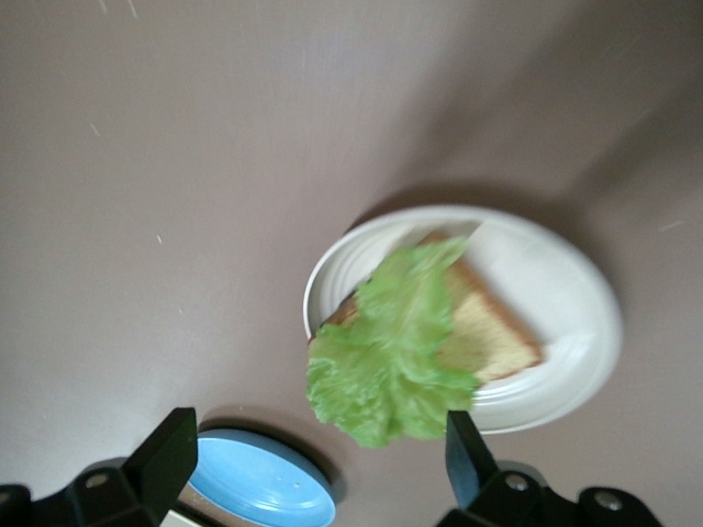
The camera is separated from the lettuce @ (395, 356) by 273 mm.
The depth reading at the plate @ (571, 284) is 247 mm.
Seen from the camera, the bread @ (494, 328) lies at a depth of 264 mm.
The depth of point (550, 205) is 233 mm.
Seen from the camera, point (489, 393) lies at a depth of 317 mm.
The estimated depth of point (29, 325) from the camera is 457 mm.
